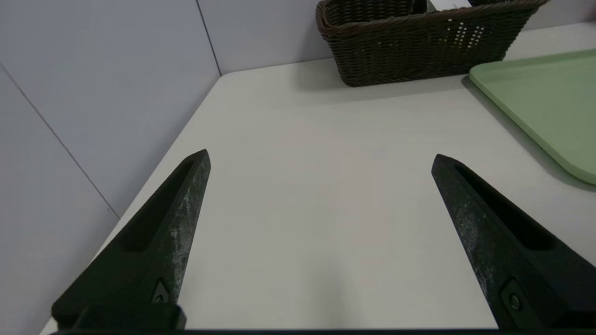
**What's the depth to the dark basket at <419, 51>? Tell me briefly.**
41.6 centimetres, roughly.

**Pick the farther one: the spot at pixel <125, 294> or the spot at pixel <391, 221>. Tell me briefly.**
The spot at pixel <391, 221>, by depth.

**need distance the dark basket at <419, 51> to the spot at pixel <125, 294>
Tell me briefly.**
Just about 45.1 centimetres.

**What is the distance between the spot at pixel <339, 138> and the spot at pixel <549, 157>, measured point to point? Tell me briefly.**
Estimated: 20.5 centimetres.

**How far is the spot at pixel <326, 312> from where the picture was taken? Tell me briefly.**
19.8 centimetres, roughly.

